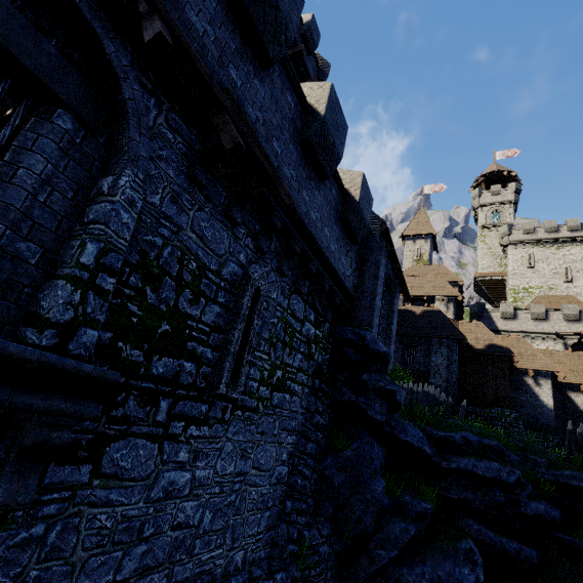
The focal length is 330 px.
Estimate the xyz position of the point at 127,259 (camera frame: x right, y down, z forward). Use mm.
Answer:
(-2128, -408, 4188)

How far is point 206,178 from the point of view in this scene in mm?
5298

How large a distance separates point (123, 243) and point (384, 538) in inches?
445

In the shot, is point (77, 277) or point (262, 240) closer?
point (77, 277)

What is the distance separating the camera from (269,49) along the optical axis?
5939 mm

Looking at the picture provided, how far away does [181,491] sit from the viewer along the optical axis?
16.3 feet

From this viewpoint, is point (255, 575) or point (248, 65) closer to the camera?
point (248, 65)

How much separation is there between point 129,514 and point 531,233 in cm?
5883

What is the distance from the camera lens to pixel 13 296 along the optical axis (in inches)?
135

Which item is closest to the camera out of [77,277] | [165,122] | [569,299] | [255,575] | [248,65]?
[77,277]

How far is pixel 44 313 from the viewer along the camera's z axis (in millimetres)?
3364

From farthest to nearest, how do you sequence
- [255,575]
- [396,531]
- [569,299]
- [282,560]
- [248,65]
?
[569,299]
[396,531]
[282,560]
[255,575]
[248,65]

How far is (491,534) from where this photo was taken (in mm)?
11992

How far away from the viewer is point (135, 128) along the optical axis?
13.9 feet

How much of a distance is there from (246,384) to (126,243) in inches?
145

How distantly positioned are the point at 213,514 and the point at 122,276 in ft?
14.6

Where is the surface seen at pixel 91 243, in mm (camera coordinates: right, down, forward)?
(-2267, -542, 3655)

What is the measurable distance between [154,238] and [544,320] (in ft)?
154

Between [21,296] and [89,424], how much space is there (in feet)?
5.36

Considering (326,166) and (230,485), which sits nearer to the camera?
(230,485)

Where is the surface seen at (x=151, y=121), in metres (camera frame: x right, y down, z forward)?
(-1.95, -2.34, 4.52)

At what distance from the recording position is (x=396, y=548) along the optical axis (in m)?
9.82

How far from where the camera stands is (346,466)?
984 cm
